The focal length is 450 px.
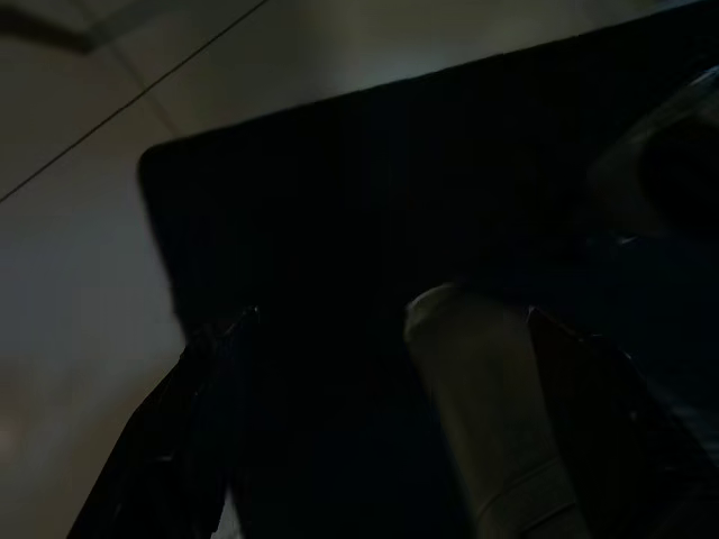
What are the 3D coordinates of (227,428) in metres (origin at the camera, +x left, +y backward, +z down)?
(0.025, -0.084, 0.029)

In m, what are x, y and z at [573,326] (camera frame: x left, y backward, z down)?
(-0.044, -0.093, 0.011)

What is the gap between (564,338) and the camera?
93 millimetres

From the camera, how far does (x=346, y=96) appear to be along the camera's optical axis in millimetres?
630

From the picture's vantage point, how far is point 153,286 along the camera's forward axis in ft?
2.02

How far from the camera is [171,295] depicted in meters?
0.62

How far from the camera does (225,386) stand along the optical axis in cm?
8.5

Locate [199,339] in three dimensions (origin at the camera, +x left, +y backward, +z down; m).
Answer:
(0.032, -0.089, 0.014)

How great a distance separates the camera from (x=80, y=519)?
62 mm

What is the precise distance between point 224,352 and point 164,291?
1.923ft

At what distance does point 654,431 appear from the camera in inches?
2.66

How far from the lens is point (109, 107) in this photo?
622 millimetres

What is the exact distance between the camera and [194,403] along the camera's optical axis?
73 millimetres
